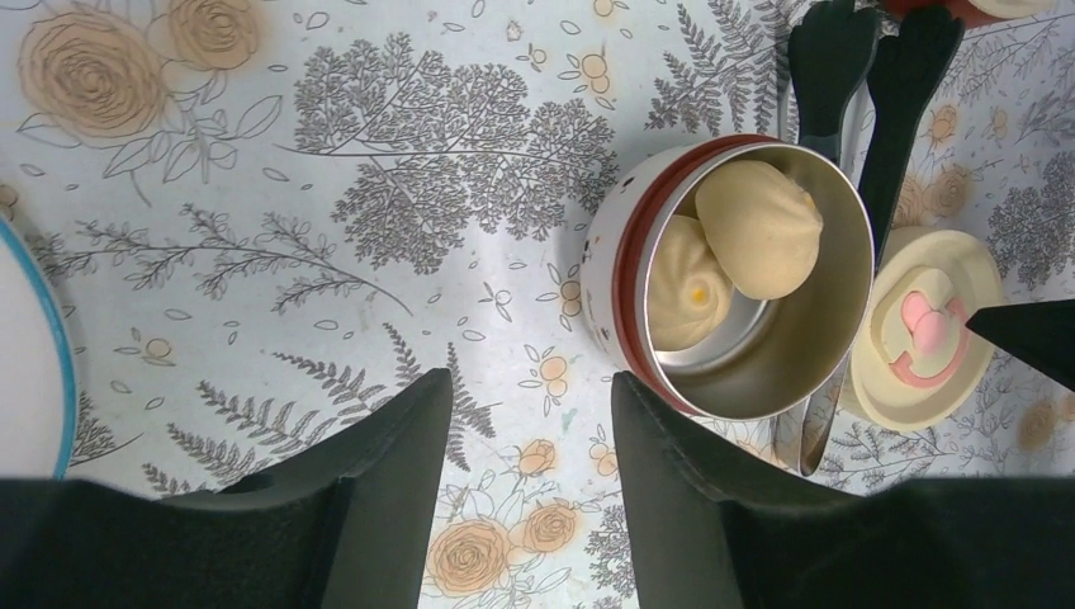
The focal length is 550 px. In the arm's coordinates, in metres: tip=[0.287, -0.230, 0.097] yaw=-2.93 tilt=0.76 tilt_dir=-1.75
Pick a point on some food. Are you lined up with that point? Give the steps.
Food: pixel (688, 294)
Going straight down, the gripper lands at: (463, 317)
Error right in the image ≈ 0.081 m
Error up in the image ≈ 0.012 m
Image right, in the arm's axes = (cos(yaw), sin(yaw)) = (cos(-2.93), sin(-2.93)) = (-0.978, -0.210)
Image up, in the arm's axes = (-sin(yaw), cos(yaw)) = (0.210, -0.978)
Move = error right · image right + error up · image up = 0.081 · (-0.978, -0.210) + 0.012 · (0.210, -0.978) = (-0.077, -0.029) m
New position = tip + move = (0.287, -0.230) + (-0.077, -0.029) = (0.210, -0.259) m
Length of the move = √((-0.077)² + (-0.029)²) = 0.082 m
Lined up (within 0.02 m)? 0.082 ≥ 0.02, so no
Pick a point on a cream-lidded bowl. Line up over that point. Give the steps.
Cream-lidded bowl: pixel (771, 354)
Going straight down, the gripper lands at: (463, 317)
Error right in the image ≈ 0.141 m
Error up in the image ≈ -0.022 m
Image right, in the arm's axes = (cos(yaw), sin(yaw)) = (cos(-2.93), sin(-2.93)) = (-0.978, -0.210)
Image up, in the arm's axes = (-sin(yaw), cos(yaw)) = (0.210, -0.978)
Move = error right · image right + error up · image up = 0.141 · (-0.978, -0.210) + (-0.022) · (0.210, -0.978) = (-0.143, -0.008) m
New position = tip + move = (0.287, -0.230) + (-0.143, -0.008) = (0.144, -0.238) m
Length of the move = √((-0.143)² + (-0.008)²) = 0.143 m
Lined up already (within 0.02 m)? 0.143 ≥ 0.02, so no
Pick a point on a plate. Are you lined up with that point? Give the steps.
Plate: pixel (38, 396)
Going straight down, the gripper lands at: (463, 317)
Error right in the image ≈ -0.151 m
Error up in the image ≈ -0.019 m
Image right, in the arm's axes = (cos(yaw), sin(yaw)) = (cos(-2.93), sin(-2.93)) = (-0.978, -0.210)
Image up, in the arm's axes = (-sin(yaw), cos(yaw)) = (0.210, -0.978)
Move = error right · image right + error up · image up = -0.151 · (-0.978, -0.210) + (-0.019) · (0.210, -0.978) = (0.144, 0.050) m
New position = tip + move = (0.287, -0.230) + (0.144, 0.050) = (0.431, -0.180) m
Length of the move = √(0.144² + 0.050²) = 0.152 m
Lined up (within 0.02 m)? 0.152 ≥ 0.02, so no
